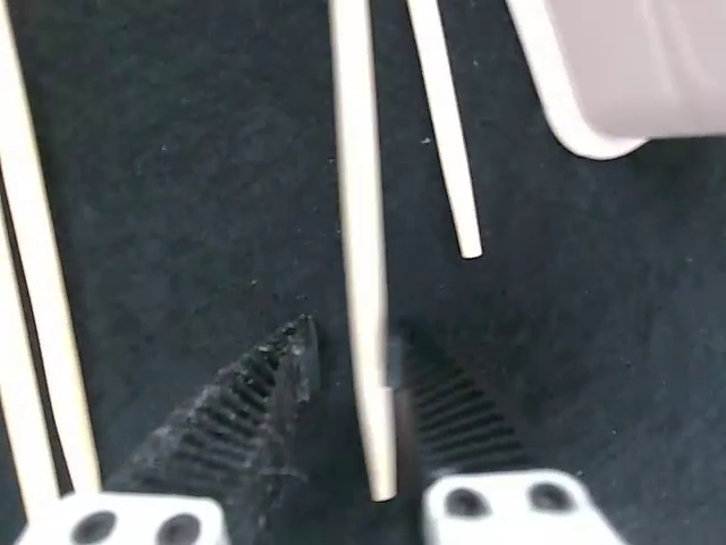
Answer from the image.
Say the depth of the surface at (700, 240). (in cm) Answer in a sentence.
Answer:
It's roughly 15.0 cm from the lens.
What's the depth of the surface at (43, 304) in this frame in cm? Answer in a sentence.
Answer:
Its depth is about 10.3 cm.
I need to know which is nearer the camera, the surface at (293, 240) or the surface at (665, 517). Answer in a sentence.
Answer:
The surface at (293, 240) is closer.
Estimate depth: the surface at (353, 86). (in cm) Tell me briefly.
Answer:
Roughly 11.2 cm from the viewpoint.
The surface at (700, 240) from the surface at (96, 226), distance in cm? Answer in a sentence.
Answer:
My estimate is 15.9 cm.
